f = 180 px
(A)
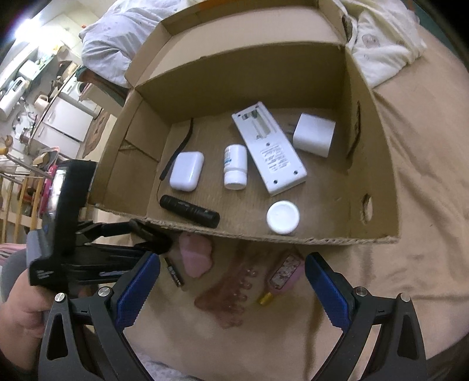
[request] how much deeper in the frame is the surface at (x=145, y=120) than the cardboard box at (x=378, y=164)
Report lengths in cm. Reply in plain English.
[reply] I'd say 14.2 cm.
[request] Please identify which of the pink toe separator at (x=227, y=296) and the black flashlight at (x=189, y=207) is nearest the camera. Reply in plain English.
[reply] The pink toe separator is nearer the lens.
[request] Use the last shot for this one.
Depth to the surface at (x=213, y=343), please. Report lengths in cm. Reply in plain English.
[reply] 16.7 cm.
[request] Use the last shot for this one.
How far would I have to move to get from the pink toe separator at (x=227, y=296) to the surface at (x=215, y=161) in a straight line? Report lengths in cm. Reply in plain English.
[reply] Roughly 16.9 cm in a straight line.
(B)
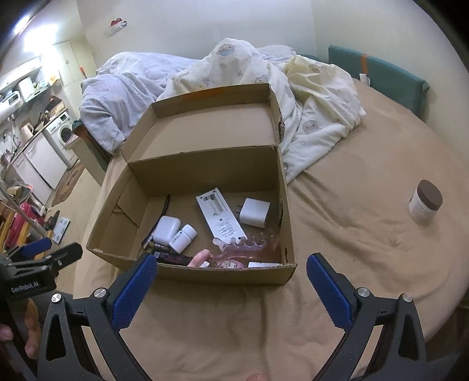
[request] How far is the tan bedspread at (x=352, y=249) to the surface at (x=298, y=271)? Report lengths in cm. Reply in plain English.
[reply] 9.4 cm
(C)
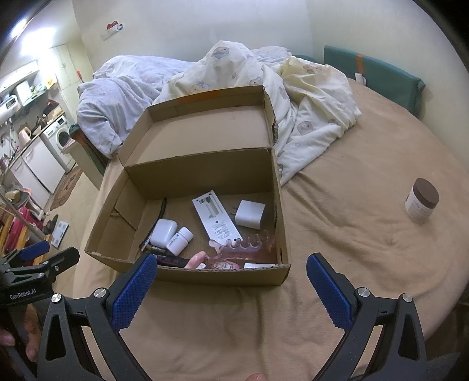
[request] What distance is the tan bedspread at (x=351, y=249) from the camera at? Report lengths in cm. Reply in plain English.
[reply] Roughly 23.0 cm.
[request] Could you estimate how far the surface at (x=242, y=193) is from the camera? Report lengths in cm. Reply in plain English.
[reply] Approximately 34.6 cm.
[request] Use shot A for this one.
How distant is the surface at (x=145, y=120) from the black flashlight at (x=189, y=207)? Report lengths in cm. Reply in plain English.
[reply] 15.8 cm
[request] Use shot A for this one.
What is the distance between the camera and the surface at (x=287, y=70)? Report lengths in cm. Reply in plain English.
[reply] Roughly 15.5 cm.
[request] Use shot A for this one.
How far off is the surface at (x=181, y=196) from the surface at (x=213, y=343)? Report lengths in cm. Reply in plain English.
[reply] I get 19.8 cm.
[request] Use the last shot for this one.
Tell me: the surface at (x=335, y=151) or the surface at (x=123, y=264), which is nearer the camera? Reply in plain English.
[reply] It's the surface at (x=123, y=264).
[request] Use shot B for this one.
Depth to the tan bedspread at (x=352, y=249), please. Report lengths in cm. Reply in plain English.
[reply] Around 22.8 cm.
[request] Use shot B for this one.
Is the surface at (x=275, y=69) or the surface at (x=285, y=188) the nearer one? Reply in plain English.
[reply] The surface at (x=285, y=188) is the nearer one.
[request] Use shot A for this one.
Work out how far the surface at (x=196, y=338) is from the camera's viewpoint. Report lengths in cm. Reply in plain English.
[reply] Roughly 17.6 cm.
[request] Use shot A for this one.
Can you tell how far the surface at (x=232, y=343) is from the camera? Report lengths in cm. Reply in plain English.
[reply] Maybe 16.0 cm.
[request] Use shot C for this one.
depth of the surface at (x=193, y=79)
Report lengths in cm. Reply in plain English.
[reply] The camera is 41.0 cm from the surface at (x=193, y=79).
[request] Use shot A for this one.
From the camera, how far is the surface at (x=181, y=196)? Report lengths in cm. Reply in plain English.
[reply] Looks like 24.1 cm.
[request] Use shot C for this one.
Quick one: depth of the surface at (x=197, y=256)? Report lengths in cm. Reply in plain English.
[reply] I'd estimate 24.8 cm.
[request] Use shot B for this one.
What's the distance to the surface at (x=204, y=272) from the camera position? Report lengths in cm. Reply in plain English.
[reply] About 18.3 cm from the camera.
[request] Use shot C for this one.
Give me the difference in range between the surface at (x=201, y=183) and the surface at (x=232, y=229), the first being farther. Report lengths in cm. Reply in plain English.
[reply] Roughly 5.0 cm farther from the camera.
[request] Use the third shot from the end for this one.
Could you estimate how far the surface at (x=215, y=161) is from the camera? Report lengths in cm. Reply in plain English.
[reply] Approximately 23.5 cm.
